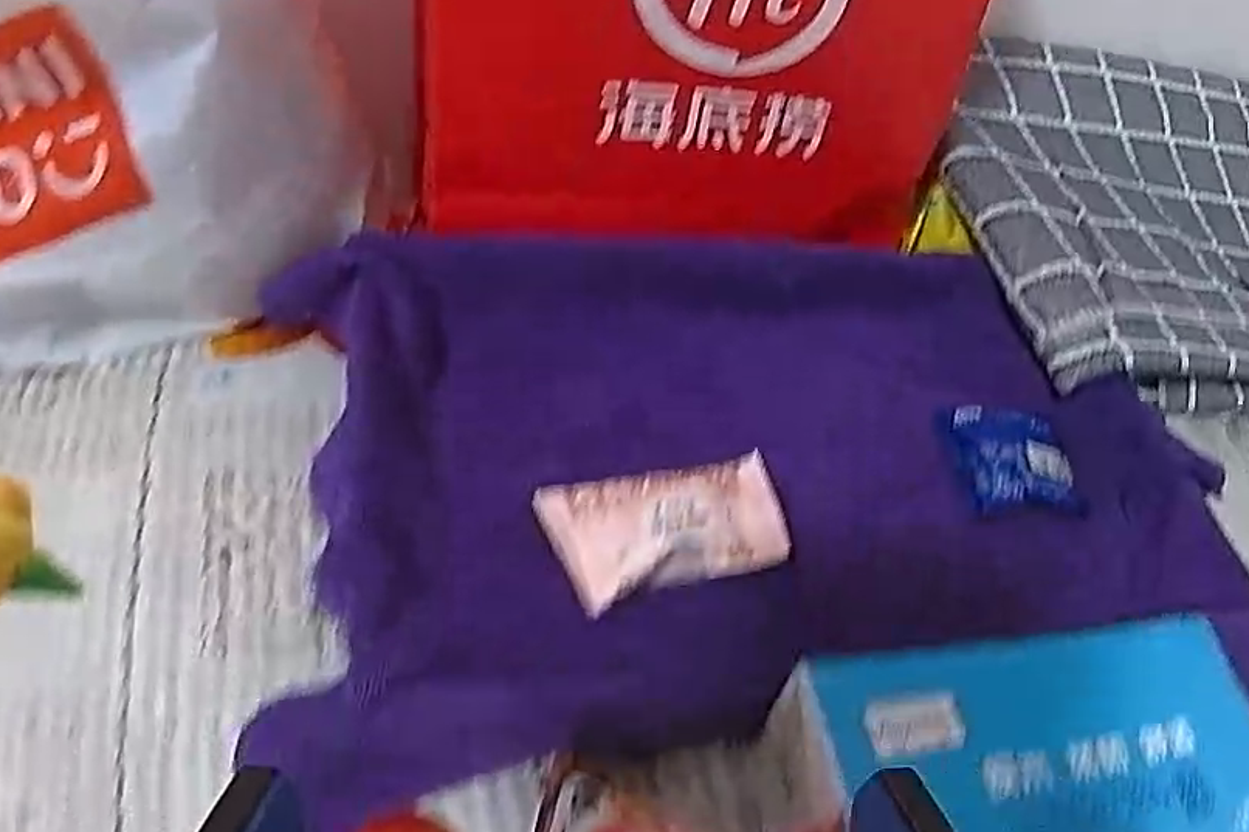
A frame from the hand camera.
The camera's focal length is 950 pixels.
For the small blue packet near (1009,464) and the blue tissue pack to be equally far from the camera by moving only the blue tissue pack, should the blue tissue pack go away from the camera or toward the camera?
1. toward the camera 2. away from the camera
2
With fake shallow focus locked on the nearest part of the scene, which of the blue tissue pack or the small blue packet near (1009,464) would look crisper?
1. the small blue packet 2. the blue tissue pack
2
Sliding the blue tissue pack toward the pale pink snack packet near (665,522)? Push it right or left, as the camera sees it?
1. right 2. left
2
